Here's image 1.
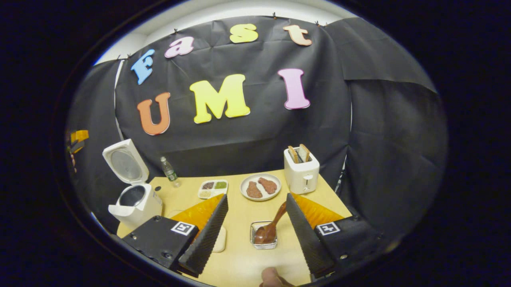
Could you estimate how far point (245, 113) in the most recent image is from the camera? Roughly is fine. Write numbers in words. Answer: seven hundred sixty-two millimetres
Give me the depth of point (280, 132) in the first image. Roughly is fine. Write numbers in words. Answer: eight hundred three millimetres
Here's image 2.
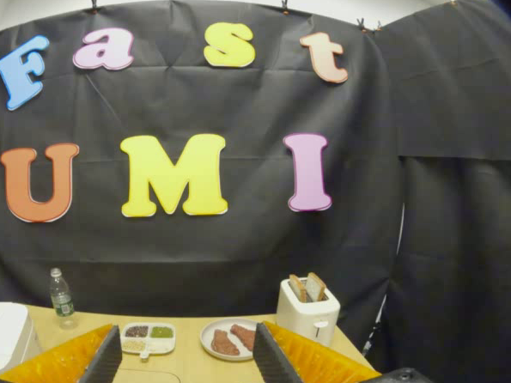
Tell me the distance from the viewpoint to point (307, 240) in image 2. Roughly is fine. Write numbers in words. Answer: one thousand twenty millimetres
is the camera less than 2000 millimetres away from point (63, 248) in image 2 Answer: yes
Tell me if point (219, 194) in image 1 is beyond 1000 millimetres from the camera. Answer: no
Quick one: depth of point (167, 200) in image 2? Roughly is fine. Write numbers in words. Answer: eight hundred ninety-five millimetres
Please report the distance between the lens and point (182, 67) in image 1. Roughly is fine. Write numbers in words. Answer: five hundred eighty millimetres
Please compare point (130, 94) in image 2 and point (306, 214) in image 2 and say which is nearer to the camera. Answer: point (130, 94) in image 2
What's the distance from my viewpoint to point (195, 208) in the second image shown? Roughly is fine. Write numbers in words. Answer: nine hundred twenty-one millimetres
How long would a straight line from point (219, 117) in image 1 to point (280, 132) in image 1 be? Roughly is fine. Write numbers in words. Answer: three hundred ninety-six millimetres
